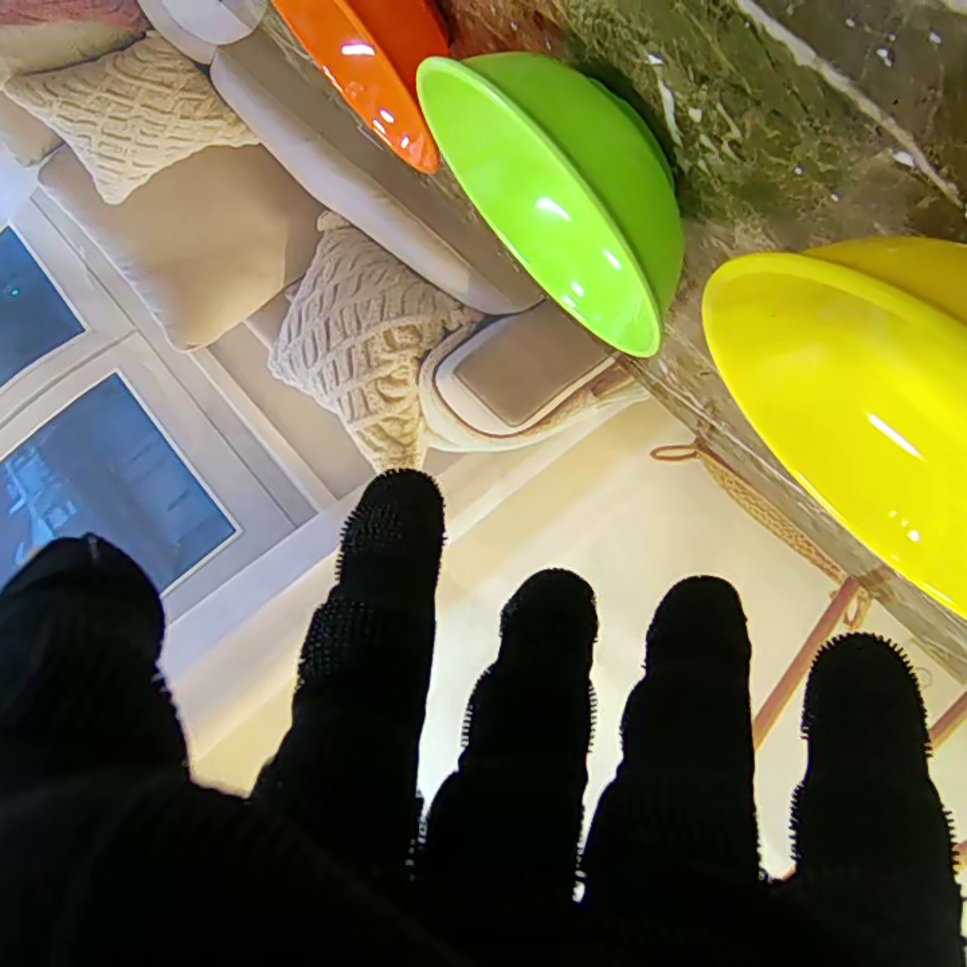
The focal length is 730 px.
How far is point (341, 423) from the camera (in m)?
0.623
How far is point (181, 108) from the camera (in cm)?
80.2
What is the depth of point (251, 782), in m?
0.532
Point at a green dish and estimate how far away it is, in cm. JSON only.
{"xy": [548, 149], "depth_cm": 24.2}
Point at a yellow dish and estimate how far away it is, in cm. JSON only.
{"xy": [954, 400], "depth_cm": 21.6}
